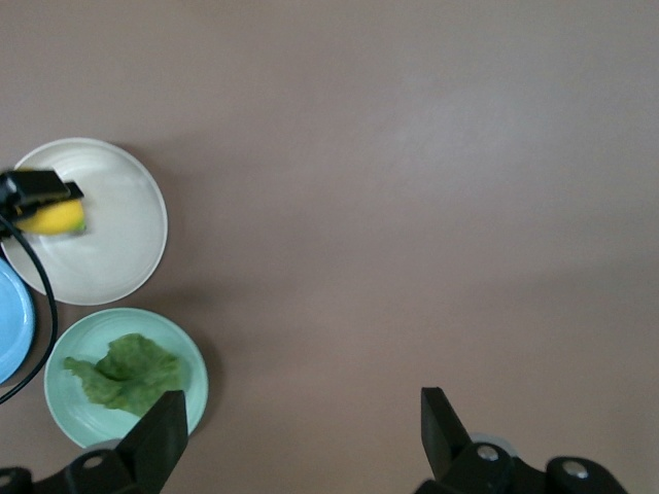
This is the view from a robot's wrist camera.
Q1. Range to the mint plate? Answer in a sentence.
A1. By my estimate, the mint plate is 49.6 centimetres from the camera.

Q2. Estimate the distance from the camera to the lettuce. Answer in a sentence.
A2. Measured from the camera, the lettuce is 50.0 centimetres away.

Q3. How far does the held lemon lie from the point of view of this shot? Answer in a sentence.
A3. The held lemon sits 43.4 centimetres from the camera.

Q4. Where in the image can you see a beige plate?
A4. column 118, row 232

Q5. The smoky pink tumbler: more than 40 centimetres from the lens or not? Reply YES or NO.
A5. I don't see a smoky pink tumbler.

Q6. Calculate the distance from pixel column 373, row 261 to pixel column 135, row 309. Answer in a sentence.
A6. Measured in 3D, the distance from pixel column 373, row 261 to pixel column 135, row 309 is 29.7 centimetres.

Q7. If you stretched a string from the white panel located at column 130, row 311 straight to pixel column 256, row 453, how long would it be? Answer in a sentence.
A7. I don't see any white panel in this image.

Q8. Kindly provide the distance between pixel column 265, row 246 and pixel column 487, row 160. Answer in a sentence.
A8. distance from pixel column 265, row 246 to pixel column 487, row 160 is roughly 30.2 centimetres

